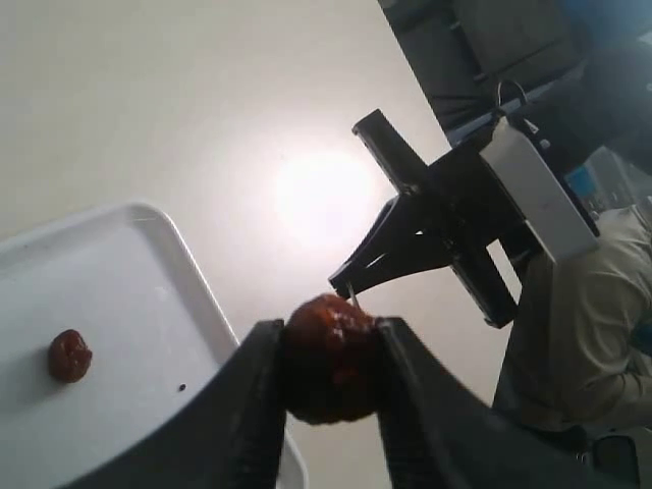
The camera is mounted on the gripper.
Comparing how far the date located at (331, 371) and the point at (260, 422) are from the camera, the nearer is the point at (260, 422).
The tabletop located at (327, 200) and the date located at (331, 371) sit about 447 mm from each other.
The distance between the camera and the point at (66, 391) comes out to 279 mm.
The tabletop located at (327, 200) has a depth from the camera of 549 mm.
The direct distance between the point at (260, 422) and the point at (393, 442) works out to 30 mm.
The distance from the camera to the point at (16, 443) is 253 mm.
